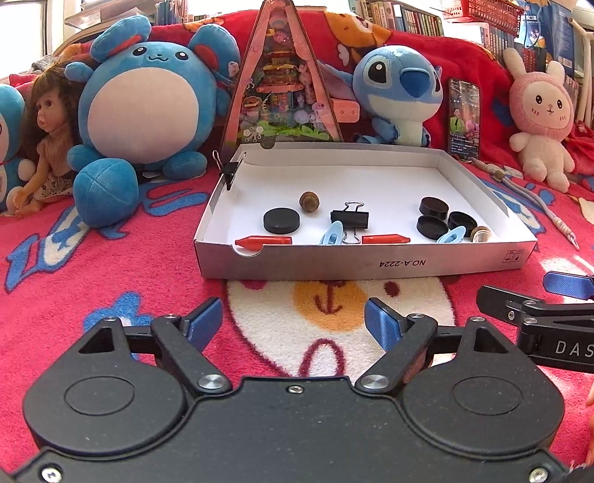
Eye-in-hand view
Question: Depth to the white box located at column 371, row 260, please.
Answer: I'd say 18.8 centimetres.

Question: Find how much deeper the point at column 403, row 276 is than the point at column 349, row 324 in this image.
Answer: Just about 3.0 centimetres.

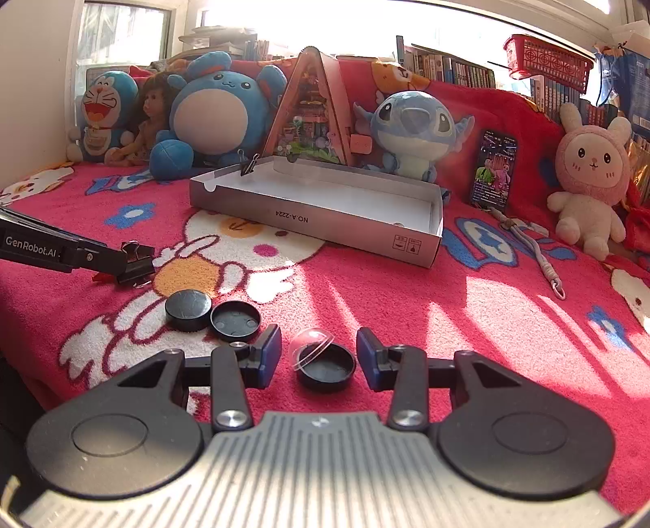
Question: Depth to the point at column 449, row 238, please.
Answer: I'd say 35.7 centimetres.

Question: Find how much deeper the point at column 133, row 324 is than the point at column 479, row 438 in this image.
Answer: Just about 12.8 centimetres.

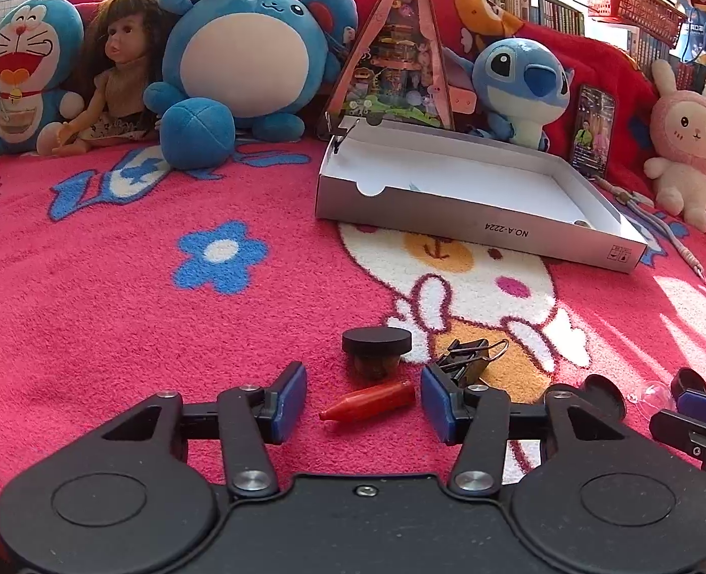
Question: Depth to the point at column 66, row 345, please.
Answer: I'd say 15.9 centimetres.

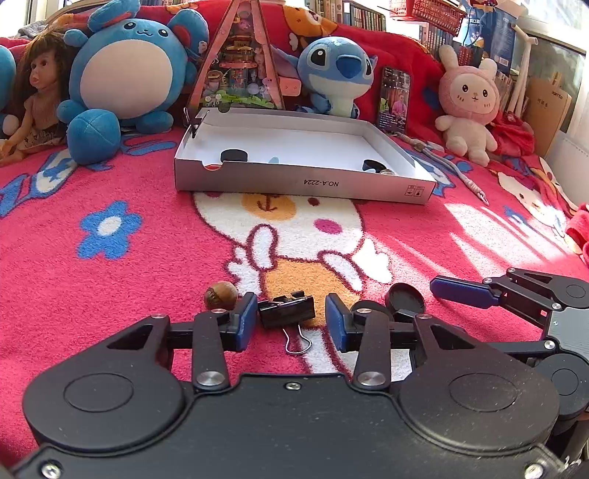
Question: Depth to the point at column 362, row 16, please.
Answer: I'd say 50.2 centimetres.

